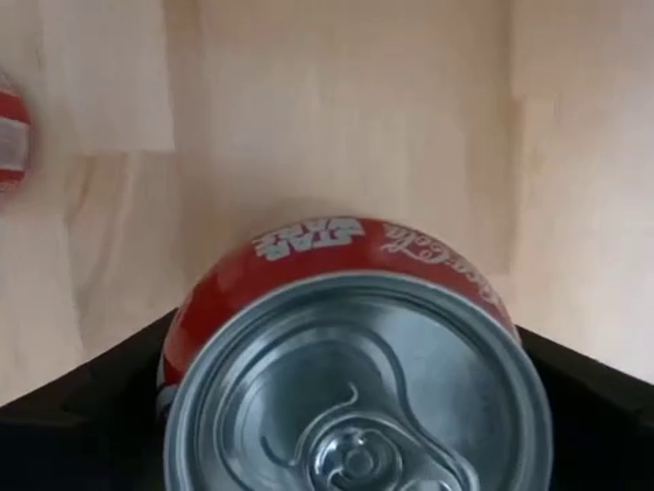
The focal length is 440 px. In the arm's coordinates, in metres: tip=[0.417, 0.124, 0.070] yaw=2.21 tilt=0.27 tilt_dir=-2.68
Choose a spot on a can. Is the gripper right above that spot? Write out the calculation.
Can: at (350, 381)
Where the gripper would land: (334, 322)
Offset right in the image ≈ -0.003 m
Offset up in the image ≈ 0.002 m
Image right, in the arm's axes = (cos(yaw), sin(yaw)) = (cos(2.21), sin(2.21)) = (-0.597, 0.803)
Image up, in the arm's axes = (-sin(yaw), cos(yaw)) = (-0.803, -0.597)
Move = offset right * image right + offset up * image up = -0.003 * (-0.597, 0.803) + 0.002 * (-0.803, -0.597) = (0.000, -0.004) m
Goal = tip + move = (0.417, 0.124) + (0.000, -0.004) = (0.417, 0.120) m
Distance to move = sqrt(0.000^2 + (-0.004)^2) = 0.004 m
Lined up (within 0.02 m)? 0.004 < 0.02, so yes
